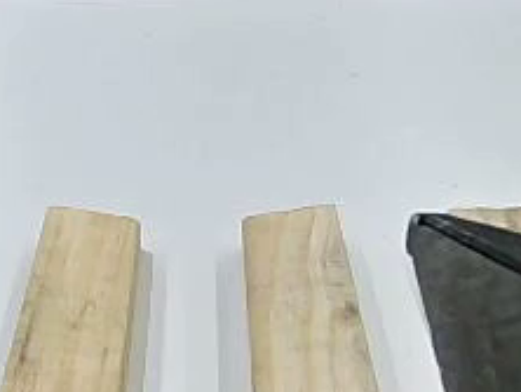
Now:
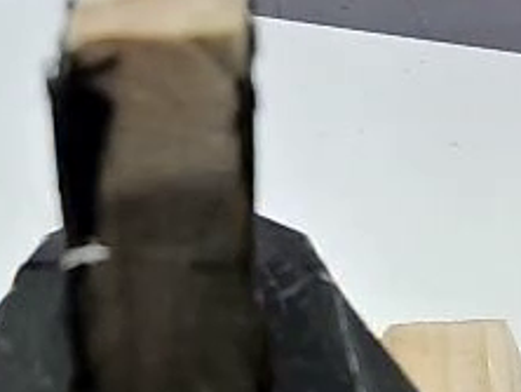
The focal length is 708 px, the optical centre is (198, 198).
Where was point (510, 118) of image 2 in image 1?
[414, 45]
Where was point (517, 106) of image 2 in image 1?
[423, 33]
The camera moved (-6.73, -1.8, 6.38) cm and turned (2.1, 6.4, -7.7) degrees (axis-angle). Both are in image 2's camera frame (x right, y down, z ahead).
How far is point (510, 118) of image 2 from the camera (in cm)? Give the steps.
Same point in image 1: (414, 45)
Lens distortion: small
Without the rotation = (414, 45) rotated by (-2.1, -6.4, 7.7) degrees = (345, 100)
Disparity in x = 345 − 510 = -165 px
Pixels from centre = 345 − 198 = 147 px
Depth = (focal length × move right − pixels from centre × move ahead) ÷ disparity = (708 × (-6.73) − 147 × 6.38) ÷ (-165) = (-4764.84 − 937.86) ÷ (-165) = -5702.7 ÷ (-165) = 34.6 cm
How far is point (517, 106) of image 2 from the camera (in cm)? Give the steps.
Same point in image 1: (423, 33)
Lens distortion: small
Without the rotation = (423, 33) rotated by (-2.1, -6.4, 7.7) degrees = (355, 90)
Disparity in x = 355 − 517 = -162 px
Pixels from centre = 355 − 198 = 157 px
Depth = (focal length × move right − pixels from centre × move ahead) ÷ disparity = (708 × (-6.73) − 157 × 6.38) ÷ (-162) = (-4764.84 − 1001.66) ÷ (-162) = -5766.5 ÷ (-162) = 35.6 cm
